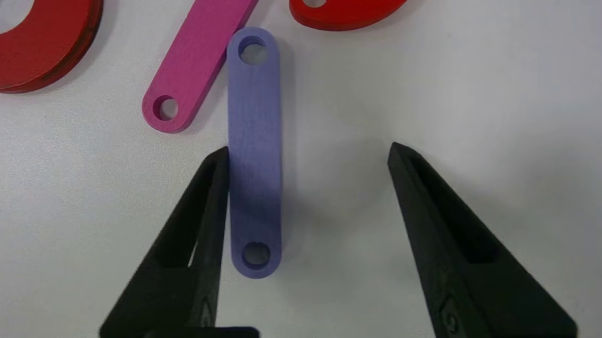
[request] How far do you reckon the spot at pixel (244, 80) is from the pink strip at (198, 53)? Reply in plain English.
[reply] A straight line from the spot at pixel (244, 80) to the pink strip at (198, 53) would be 17 millimeters long.
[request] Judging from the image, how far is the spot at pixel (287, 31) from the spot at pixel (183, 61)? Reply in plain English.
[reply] The vector from the spot at pixel (287, 31) to the spot at pixel (183, 61) has a length of 35 millimeters.
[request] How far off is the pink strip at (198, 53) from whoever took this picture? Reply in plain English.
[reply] From the look of it, the pink strip at (198, 53) is 110 millimeters from the camera.
